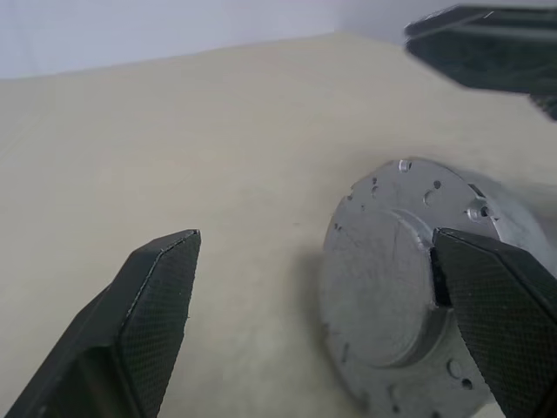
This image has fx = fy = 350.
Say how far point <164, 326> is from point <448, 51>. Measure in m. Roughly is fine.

0.14 meters

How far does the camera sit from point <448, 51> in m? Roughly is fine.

0.13 meters

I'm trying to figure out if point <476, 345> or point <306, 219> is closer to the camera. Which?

Point <476, 345>

